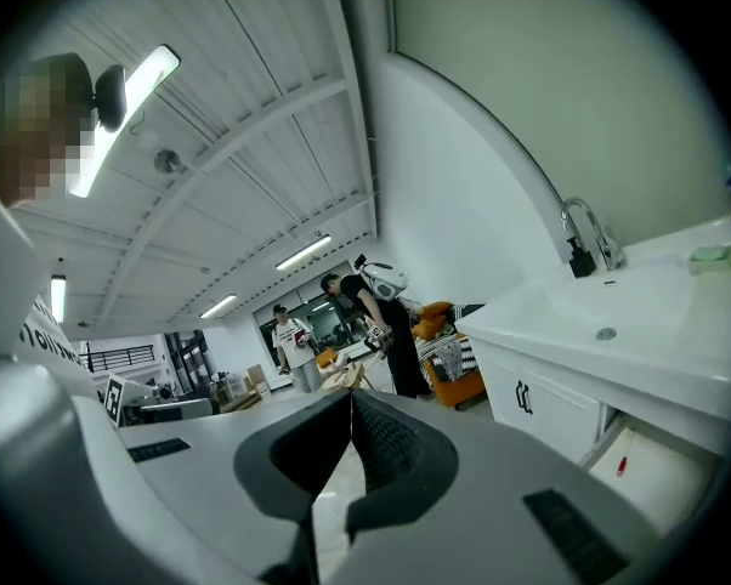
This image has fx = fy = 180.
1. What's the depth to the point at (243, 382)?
~4.29 m
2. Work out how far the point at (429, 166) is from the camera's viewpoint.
~1.21 m
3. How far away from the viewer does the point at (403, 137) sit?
~1.27 m
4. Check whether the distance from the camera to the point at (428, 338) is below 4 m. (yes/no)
yes
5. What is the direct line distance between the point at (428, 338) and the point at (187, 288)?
~4.30 m
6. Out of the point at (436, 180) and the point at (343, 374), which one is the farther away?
the point at (343, 374)
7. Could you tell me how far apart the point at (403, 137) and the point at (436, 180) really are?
~0.50 m
